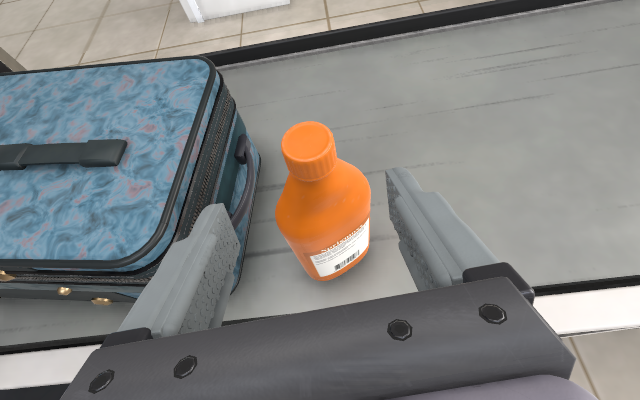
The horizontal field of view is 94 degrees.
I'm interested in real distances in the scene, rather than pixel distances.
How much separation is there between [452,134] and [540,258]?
228 millimetres

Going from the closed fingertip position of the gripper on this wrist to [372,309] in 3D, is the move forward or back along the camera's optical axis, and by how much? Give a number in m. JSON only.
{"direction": "back", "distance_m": 0.090}

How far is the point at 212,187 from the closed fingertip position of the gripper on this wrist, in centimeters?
23.4

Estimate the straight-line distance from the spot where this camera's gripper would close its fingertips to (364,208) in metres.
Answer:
0.148

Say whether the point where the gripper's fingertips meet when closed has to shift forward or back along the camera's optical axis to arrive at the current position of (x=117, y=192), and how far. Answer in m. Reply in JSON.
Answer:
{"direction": "forward", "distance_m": 0.138}

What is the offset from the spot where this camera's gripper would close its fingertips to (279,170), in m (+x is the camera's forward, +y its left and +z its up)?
(0.364, 0.064, 0.056)

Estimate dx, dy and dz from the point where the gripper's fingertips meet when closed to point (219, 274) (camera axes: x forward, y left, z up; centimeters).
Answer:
(-2.7, 3.7, -2.6)

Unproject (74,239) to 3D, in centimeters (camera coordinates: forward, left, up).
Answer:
(27.2, 22.3, -3.6)

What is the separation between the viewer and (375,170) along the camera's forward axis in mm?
491

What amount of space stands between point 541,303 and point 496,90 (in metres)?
0.370

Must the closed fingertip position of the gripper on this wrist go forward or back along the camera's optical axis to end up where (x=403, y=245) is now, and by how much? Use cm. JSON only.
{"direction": "back", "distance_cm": 2.5}

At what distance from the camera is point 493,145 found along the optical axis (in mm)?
484

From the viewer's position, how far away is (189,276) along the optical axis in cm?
10.2

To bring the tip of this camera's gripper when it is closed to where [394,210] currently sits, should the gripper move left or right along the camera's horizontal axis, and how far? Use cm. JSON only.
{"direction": "right", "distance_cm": 4.1}

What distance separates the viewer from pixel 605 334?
0.963 meters

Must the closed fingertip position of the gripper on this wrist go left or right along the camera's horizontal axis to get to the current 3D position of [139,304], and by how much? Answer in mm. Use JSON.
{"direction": "left", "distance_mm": 51}

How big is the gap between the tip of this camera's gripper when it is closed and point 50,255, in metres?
0.265

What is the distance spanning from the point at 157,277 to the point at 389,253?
14.04 inches

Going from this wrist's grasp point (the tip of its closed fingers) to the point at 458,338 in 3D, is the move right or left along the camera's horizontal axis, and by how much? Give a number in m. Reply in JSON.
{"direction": "right", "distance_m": 0.031}

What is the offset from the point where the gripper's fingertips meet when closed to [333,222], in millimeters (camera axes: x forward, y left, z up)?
(119, -18, -15)
